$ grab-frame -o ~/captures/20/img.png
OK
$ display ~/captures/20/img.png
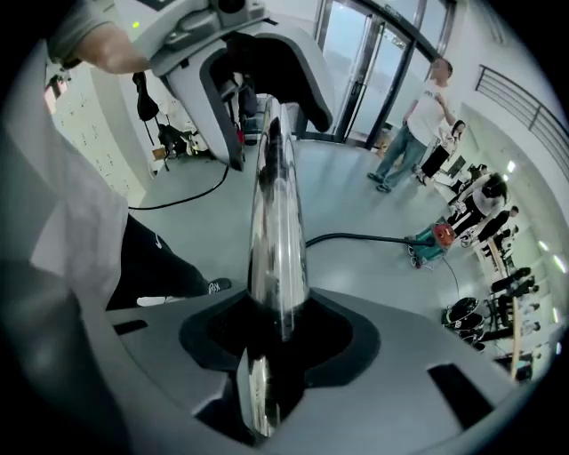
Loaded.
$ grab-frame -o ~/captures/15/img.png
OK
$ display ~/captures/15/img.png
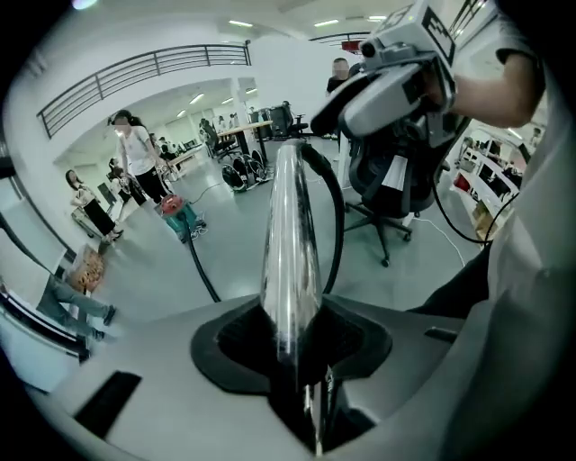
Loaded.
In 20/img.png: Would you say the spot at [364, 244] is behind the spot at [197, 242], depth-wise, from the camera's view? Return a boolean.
True
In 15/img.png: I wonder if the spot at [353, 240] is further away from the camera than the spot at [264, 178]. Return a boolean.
False
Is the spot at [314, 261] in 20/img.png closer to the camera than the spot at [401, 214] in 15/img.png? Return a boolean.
False
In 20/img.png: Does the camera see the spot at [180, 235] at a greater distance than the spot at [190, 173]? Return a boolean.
False
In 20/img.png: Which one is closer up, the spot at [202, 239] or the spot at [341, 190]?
The spot at [202, 239]
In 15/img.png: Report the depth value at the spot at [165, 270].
1.072 m
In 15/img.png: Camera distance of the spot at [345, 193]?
1.500 m
